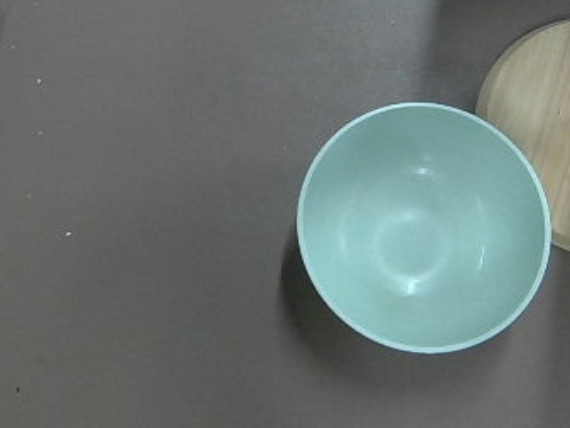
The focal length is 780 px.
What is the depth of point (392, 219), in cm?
46.1
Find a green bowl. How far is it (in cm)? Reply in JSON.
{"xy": [424, 211], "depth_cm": 46.2}
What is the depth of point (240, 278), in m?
0.464
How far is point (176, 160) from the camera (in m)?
0.485
